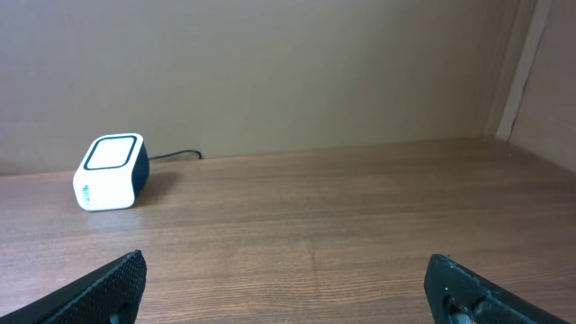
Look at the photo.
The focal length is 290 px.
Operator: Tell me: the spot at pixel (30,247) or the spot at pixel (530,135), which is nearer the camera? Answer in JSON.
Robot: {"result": "spot at pixel (30,247)"}
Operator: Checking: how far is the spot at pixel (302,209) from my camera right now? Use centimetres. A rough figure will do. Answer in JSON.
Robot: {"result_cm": 44}
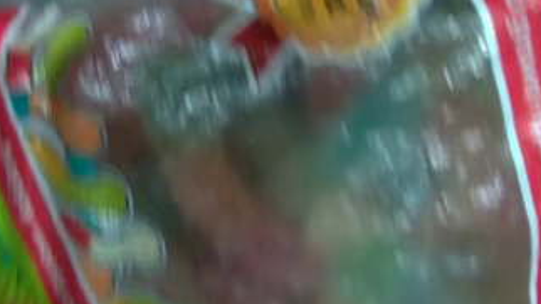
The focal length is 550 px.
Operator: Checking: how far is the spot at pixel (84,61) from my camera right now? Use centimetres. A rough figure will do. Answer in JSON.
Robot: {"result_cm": 9}
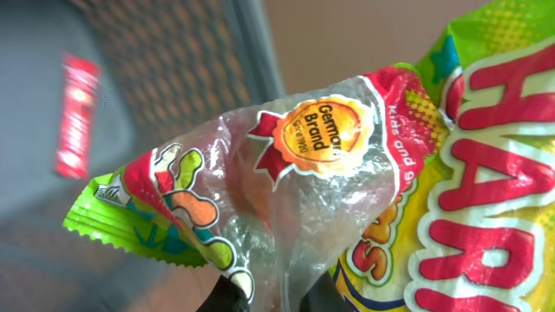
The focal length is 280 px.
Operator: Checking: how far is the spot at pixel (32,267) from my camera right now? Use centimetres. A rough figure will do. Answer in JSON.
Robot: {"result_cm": 34}
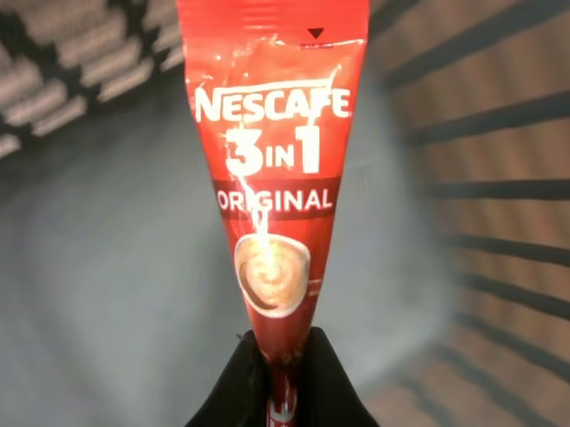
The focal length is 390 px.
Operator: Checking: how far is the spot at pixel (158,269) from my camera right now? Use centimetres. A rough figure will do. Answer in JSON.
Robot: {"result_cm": 22}
